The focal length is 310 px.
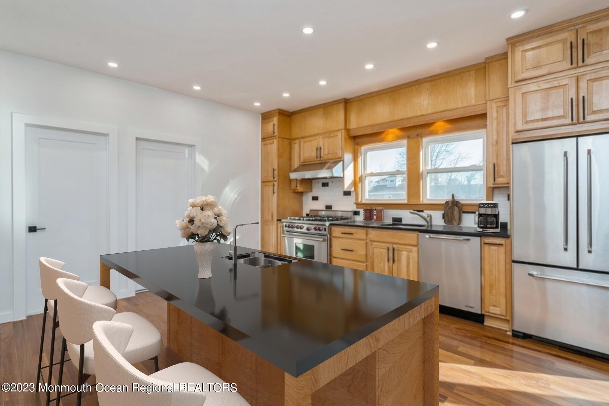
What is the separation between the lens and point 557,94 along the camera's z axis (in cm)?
271

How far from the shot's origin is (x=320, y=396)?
122 centimetres

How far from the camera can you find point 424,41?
2986 mm

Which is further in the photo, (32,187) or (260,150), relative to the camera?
(260,150)

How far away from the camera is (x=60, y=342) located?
2.65 meters

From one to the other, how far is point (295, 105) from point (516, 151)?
3.23m

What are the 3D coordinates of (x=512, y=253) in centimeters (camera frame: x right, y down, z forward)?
(196, 48, 291)

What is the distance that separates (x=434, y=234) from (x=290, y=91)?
272 cm

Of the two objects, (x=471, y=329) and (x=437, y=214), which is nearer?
(x=471, y=329)

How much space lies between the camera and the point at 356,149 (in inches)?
191

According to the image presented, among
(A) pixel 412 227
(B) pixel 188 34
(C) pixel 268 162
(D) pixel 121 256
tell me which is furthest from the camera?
(C) pixel 268 162

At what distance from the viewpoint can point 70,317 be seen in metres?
1.28

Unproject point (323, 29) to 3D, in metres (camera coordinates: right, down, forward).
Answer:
(0.17, -1.56, 2.78)

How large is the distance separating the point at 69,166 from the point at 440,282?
14.6ft

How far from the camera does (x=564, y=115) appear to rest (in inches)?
105

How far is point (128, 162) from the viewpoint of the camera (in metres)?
3.97

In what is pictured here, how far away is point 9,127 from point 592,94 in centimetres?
548

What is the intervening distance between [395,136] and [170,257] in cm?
344

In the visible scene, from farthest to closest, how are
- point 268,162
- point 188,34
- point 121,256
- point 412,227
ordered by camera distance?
1. point 268,162
2. point 412,227
3. point 188,34
4. point 121,256

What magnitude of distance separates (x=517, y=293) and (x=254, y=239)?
3.83 metres

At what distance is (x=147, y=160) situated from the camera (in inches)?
166

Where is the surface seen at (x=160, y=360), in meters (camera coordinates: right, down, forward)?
(-1.09, 1.20, 2.34)
